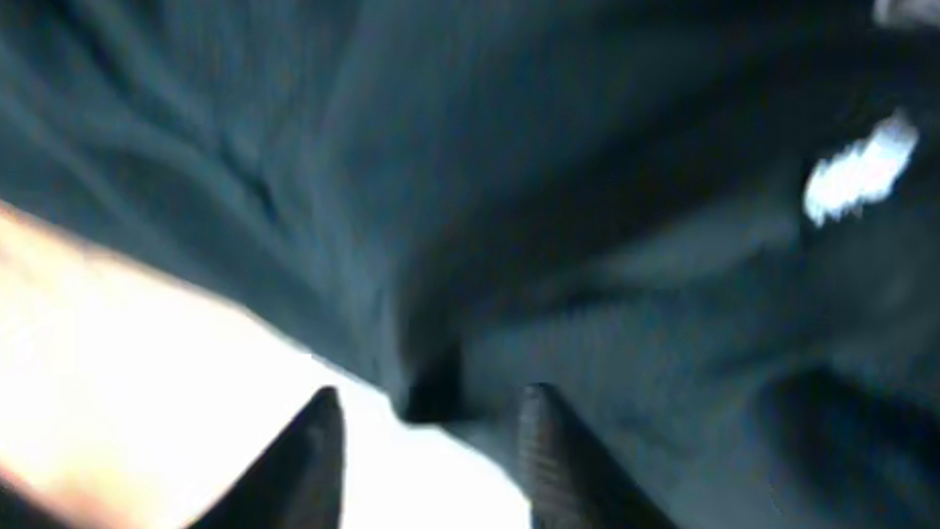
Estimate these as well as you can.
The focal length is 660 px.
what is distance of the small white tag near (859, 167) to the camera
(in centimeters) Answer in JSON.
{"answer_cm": 13.7}
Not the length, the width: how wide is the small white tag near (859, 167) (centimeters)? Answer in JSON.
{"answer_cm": 1.3}
